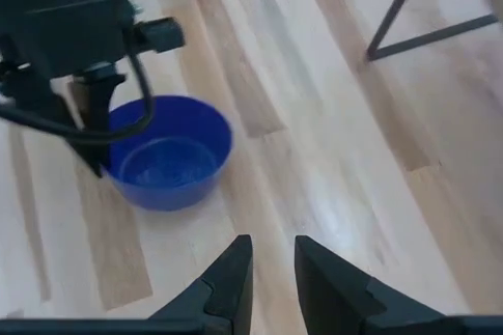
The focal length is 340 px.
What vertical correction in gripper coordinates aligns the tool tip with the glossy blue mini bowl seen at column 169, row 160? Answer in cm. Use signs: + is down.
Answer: 3.6
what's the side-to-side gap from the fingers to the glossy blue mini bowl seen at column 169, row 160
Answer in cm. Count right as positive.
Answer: -8.3
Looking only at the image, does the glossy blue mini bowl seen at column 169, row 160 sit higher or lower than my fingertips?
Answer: higher
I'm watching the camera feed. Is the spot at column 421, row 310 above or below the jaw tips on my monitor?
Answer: below
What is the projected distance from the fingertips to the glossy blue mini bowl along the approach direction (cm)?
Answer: 23.0
